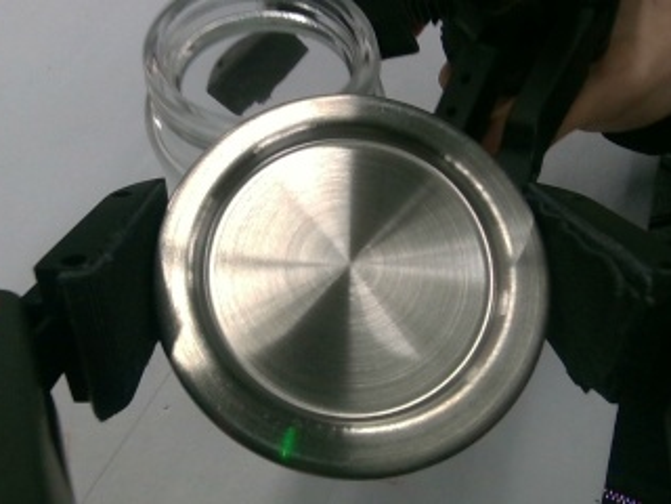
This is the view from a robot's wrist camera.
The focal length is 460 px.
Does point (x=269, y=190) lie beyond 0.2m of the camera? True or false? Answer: false
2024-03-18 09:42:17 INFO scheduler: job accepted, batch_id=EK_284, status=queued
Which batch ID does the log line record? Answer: EK_284
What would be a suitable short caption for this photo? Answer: Black gripper jaws hold a shiny metal disc near a clear glass or plastic container.
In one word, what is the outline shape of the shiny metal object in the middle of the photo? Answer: Round
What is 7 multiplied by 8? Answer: It is 56.
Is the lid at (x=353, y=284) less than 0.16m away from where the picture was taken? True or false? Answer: true
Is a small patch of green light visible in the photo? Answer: Yes, there is one.
